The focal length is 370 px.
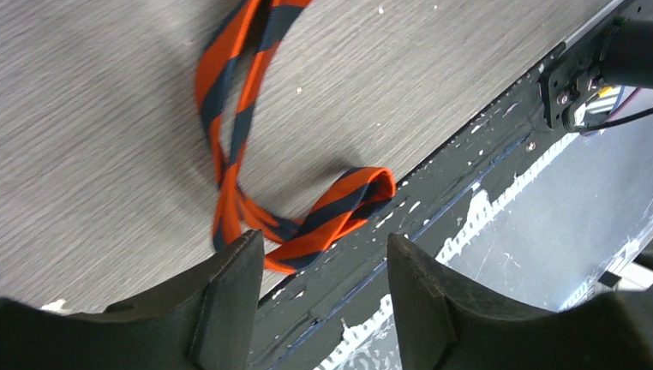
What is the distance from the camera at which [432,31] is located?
276 millimetres

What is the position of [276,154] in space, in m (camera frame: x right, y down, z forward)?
(-0.033, -0.020, 0.247)

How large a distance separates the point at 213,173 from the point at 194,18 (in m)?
0.087

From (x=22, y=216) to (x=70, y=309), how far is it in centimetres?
6.4

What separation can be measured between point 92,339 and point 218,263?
0.191 feet

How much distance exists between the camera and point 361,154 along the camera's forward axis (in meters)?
0.283

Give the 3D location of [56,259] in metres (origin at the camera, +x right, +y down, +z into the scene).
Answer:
(-0.148, 0.041, 0.201)

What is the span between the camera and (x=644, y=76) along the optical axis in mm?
352

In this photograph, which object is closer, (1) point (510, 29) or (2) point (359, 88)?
(2) point (359, 88)

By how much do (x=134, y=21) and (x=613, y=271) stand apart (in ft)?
2.811

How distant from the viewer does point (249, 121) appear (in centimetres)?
21.9

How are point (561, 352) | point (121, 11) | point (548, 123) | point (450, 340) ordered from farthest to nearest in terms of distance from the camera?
point (548, 123), point (121, 11), point (450, 340), point (561, 352)

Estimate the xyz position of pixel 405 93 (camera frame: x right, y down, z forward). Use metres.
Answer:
(0.061, -0.070, 0.284)

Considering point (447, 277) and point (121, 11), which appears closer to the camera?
point (447, 277)

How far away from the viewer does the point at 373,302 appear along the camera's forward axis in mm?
352

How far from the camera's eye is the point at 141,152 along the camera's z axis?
0.203 metres

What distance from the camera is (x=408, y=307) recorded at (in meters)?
0.098

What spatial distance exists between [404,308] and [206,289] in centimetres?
5.4

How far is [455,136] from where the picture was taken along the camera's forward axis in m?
0.333

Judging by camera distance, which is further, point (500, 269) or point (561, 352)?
point (500, 269)

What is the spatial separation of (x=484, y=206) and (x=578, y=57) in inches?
6.88

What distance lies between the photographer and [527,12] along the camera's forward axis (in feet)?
1.054

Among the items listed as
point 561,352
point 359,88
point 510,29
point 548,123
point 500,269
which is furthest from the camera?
point 500,269
